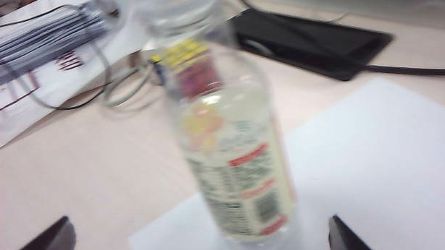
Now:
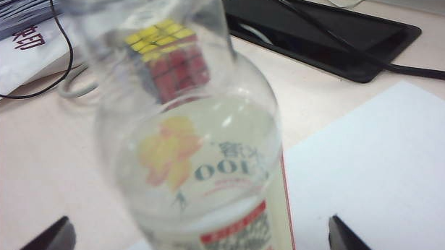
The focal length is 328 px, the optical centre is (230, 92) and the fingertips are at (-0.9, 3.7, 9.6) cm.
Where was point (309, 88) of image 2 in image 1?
[302, 87]
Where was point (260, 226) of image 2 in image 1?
[266, 159]
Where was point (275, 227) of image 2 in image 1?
[276, 164]
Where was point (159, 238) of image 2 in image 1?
[203, 165]
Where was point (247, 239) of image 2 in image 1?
[258, 166]
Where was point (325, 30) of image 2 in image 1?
[313, 41]
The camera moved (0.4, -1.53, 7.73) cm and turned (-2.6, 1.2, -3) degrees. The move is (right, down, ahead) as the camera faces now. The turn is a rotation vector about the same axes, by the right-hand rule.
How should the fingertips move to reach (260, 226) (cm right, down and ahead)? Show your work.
In image 1: (266, 159)
Lens distortion: small
Corrected for the turn = (266, 159) rotated by (2.6, -1.2, 3) degrees = (256, 145)
Disparity in y = 145 - 226 = -81 px
Pixels from centre = 145 - 92 = 53 px
Depth = (focal length · move down - pixels from centre · move ahead) / disparity = (328 · (-1.53) - 53 · 7.73) / (-81) = (-501.84 - 409.69) / (-81) = -911.53 / (-81) = 11.3 cm
Right of the camera = (x - centre x) · depth / focal length = (260 - 230) · 11.3 / 328 = 1.0 cm
Down from the camera = (y - centre y) · depth / focal length = (226 - 92) · 11.3 / 328 = 4.6 cm
From the fingertips = (right, down, depth) - fingertips = (1.0, 4.6, 11.3) - (-0.9, 3.7, 9.6) = (1.9, 0.9, 1.7) cm
Would the fingertips close on that exact spot? maybe
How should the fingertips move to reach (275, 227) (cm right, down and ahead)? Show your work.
In image 1: (276, 164)
Lens distortion: small
Corrected for the turn = (276, 164) rotated by (2.6, -1.2, 3) degrees = (265, 150)
Disparity in y = 150 - 227 = -77 px
Pixels from centre = 150 - 92 = 58 px
Depth = (focal length · move down - pixels from centre · move ahead) / disparity = (328 · (-1.53) - 58 · 7.73) / (-77) = (-501.84 - 448.34) / (-77) = -950.18 / (-77) = 12.3 cm
Right of the camera = (x - centre x) · depth / focal length = (275 - 230) · 12.3 / 328 = 1.7 cm
Down from the camera = (y - centre y) · depth / focal length = (227 - 92) · 12.3 / 328 = 5.1 cm
From the fingertips = (right, down, depth) - fingertips = (1.7, 5.1, 12.3) - (-0.9, 3.7, 9.6) = (2.6, 1.4, 2.7) cm
Would the fingertips close on that exact spot? no
